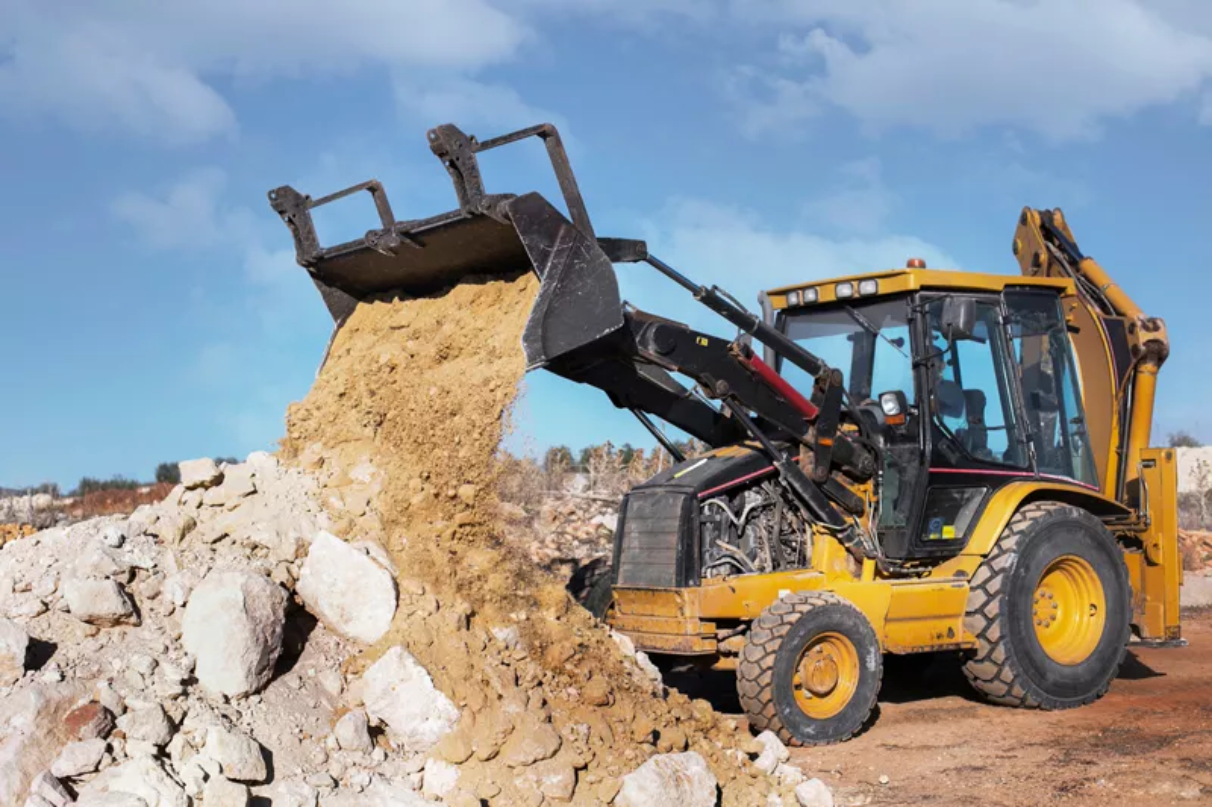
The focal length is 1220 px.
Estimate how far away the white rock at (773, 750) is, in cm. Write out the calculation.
Opposite edges: (769, 730), (769, 774)
Real size ≈ 22.7 cm
Apparent size = 774 - 730 = 44 px
Distance from the camera = focal length × real size / apparent size = 1220 × 22.7 / 44 = 629.4 cm
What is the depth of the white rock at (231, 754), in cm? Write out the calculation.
Opposite edges: (202, 752), (263, 752)
Real size ≈ 25.0 cm
Apparent size = 263 - 202 = 61 px
Distance from the camera = focal length × real size / apparent size = 1220 × 25.0 / 61 = 500.0 cm
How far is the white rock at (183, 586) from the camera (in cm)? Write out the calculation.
Opposite edges: (191, 569), (170, 604)
Real size ≈ 19.7 cm
Apparent size = √((191 - 170)² + (604 - 569)²) = 41 px
Distance from the camera = focal length × real size / apparent size = 1220 × 19.7 / 41 = 586.2 cm
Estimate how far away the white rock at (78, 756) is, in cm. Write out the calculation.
Opposite edges: (52, 763), (105, 754)
Real size ≈ 21.4 cm
Apparent size = √((105 - 52)² + (763 - 754)²) = 54 px
Distance from the camera = focal length × real size / apparent size = 1220 × 21.4 / 54 = 483.5 cm
